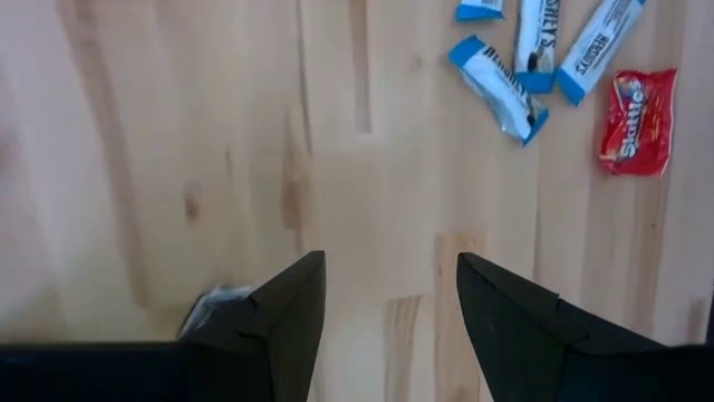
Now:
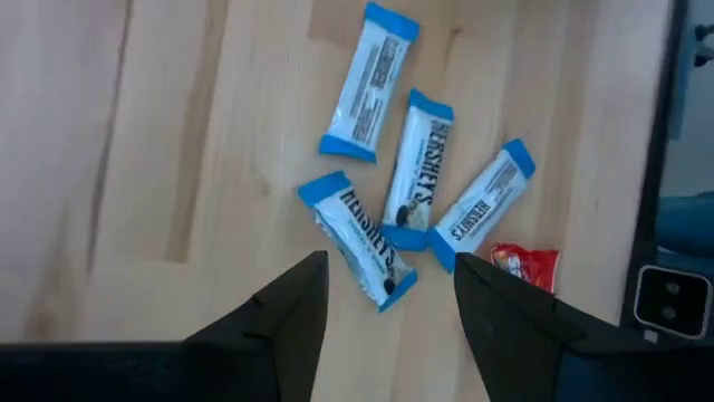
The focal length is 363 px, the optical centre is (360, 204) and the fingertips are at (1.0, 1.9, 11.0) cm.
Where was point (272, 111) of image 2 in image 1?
out of view
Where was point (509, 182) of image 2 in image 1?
[625, 10]
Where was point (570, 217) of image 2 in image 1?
[688, 32]
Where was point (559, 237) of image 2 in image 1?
[676, 55]
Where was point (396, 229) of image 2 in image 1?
[527, 75]
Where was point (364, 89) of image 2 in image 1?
out of view
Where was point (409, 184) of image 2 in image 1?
[535, 32]
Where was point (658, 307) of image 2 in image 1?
out of view
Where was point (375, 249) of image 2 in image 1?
[518, 91]
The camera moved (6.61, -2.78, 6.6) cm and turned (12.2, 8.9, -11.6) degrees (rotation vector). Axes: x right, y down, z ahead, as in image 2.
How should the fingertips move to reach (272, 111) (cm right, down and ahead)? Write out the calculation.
Match in image 1: out of view, so can't triangulate
Depth by eye ≈ 20.1 cm
Right of the camera = (x - centre x) × depth / focal length = (272 - 360) × 20.1 / 363 = -4.9 cm
Down from the camera = (y - centre y) × depth / focal length = (111 - 204) × 20.1 / 363 = -5.1 cm
Offset = (right, down, depth) - fingertips = (-4.9, -5.1, 20.1) - (1.0, 1.9, 11.0) = (-5.9, -7.0, 9.1) cm
Between the fingers? no
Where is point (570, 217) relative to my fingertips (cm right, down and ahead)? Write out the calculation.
Match in image 1: (688, 32)
Lens distortion: small
Corrected for the turn = (688, 32) rotated by (-12.2, -8.9, 11.6) degrees = (600, 184)
Parallax in y = 184 - 217 = -33 px
Pixels from centre = 184 - 204 = -20 px
Depth = (focal length × move down - pixels from centre × move ahead) / parallax = (363 × (-2.78) - (-20) × 6.6) / (-33) = (-1009.14 - (-132)) / (-33) = -877.14 / (-33) = 26.6 cm
Right of the camera ≈ 15.6 cm
Down from the camera ≈ 1.0 cm
Offset = (right, down, depth) - fingertips = (15.6, 1.0, 26.6) - (1.0, 1.9, 11.0) = (14.6, -0.9, 15.6) cm
Between the fingers? no
